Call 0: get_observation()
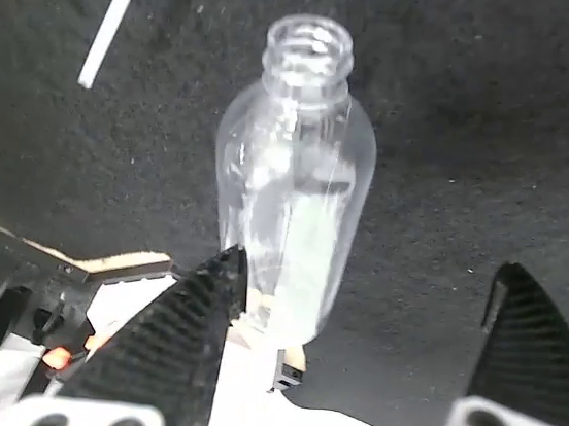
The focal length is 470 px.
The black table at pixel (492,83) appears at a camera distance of 124 millimeters.
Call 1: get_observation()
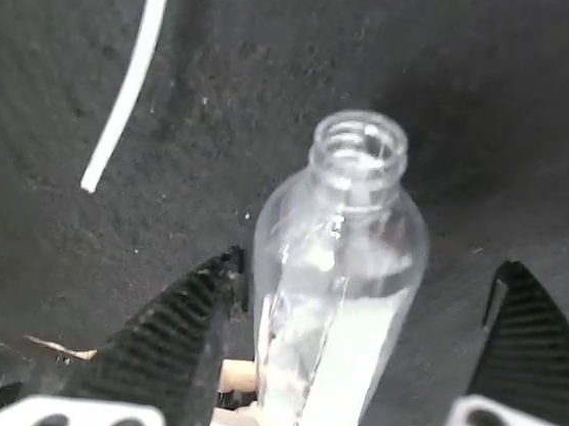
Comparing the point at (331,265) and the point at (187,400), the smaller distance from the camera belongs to the point at (187,400).
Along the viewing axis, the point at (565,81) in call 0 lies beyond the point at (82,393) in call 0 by 35 millimeters.
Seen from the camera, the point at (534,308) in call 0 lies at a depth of 103 millimeters.
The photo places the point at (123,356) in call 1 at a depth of 93 millimeters.
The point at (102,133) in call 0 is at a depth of 170 millimeters.
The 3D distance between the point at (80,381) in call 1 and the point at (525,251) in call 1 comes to 125 millimeters.
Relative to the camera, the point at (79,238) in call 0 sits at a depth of 229 millimeters.
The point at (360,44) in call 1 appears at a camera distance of 105 millimeters.
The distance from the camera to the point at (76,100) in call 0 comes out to 161 millimeters.
